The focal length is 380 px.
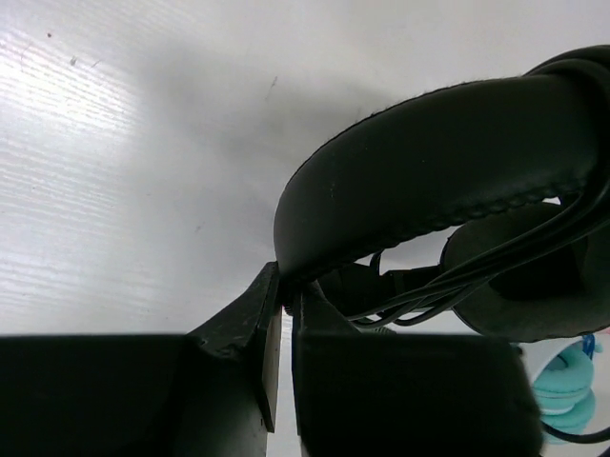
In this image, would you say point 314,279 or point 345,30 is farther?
point 345,30

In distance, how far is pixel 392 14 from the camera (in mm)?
254

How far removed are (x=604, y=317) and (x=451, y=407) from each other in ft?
0.61

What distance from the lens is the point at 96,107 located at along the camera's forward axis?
0.21m

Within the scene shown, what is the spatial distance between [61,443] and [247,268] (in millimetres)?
245

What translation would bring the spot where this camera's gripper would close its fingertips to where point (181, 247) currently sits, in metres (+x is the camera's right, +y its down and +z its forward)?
(-0.077, -0.007, 0.101)

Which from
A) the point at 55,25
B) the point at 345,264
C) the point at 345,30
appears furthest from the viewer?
the point at 345,30

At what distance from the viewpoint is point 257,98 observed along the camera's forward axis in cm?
23.9

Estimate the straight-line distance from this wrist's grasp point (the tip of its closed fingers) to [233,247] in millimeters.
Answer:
123

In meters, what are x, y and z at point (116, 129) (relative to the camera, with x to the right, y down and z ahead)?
(-0.110, -0.059, 0.216)

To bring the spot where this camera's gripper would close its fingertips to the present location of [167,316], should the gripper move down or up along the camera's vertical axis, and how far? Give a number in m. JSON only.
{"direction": "down", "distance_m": 0.043}

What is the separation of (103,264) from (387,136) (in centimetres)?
21.1

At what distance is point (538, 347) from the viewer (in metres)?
0.35

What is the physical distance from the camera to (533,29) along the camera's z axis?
0.30 m

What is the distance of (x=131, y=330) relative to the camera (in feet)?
0.84

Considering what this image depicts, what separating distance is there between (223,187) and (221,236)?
0.114 feet

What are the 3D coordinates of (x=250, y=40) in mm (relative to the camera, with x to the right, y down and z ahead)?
(-34, -117, 227)

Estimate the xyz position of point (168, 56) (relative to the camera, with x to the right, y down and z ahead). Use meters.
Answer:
(-0.079, -0.101, 0.215)

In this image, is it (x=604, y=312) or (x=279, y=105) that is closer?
(x=604, y=312)

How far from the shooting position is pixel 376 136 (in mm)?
95

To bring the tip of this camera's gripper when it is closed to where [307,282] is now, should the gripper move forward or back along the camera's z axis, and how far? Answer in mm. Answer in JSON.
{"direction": "back", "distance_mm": 35}

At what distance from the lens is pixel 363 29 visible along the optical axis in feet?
0.82

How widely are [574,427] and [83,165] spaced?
0.48 meters

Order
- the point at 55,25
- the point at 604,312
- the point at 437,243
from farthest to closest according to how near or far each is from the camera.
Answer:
the point at 437,243 > the point at 55,25 > the point at 604,312

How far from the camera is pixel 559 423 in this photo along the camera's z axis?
35.6 cm

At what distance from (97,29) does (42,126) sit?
60 mm

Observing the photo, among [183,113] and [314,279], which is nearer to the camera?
[314,279]
